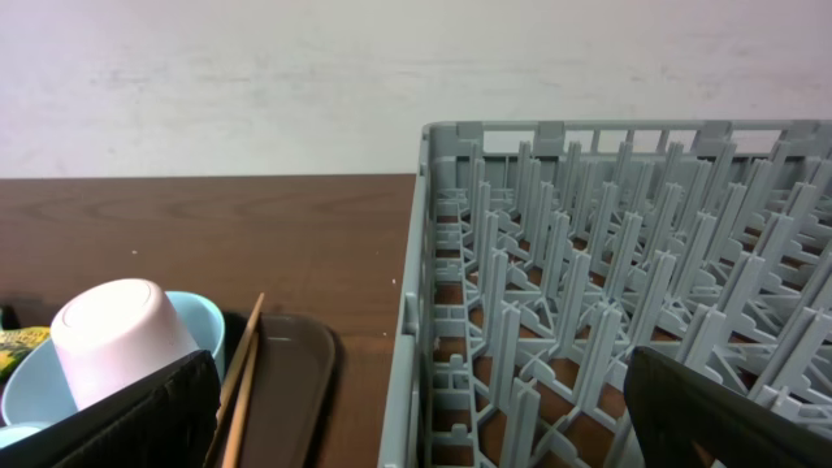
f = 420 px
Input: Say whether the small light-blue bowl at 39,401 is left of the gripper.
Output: yes
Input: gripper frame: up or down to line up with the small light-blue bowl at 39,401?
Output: down
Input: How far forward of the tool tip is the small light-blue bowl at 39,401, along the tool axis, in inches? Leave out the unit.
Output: 4.6
